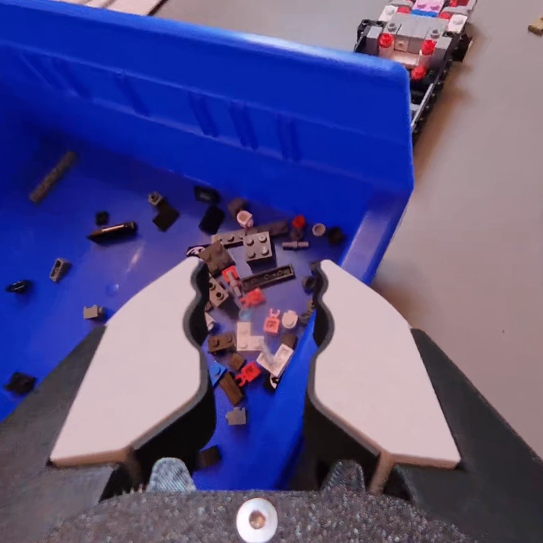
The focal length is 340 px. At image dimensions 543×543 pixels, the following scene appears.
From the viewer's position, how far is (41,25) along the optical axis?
0.551ft

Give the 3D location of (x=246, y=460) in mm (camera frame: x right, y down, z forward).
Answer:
(-14, 100, 173)

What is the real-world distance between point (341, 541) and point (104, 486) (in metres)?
0.039

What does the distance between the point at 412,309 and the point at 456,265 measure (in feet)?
0.109

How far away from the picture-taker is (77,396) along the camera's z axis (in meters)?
0.069

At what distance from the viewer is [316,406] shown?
70 mm

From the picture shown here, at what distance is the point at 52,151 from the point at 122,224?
0.111 meters

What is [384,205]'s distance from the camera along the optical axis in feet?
0.490

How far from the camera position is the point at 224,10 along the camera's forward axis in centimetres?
28.1

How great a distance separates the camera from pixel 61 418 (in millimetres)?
64

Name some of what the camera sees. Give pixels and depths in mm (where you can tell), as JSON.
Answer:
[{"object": "table", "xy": [471, 365]}, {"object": "blue bin", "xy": [140, 90], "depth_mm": 175}]

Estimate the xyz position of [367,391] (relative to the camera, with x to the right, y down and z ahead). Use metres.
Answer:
(0.021, 0.027, 0.073)

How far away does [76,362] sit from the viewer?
0.253 ft

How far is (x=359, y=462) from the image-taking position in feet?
0.208
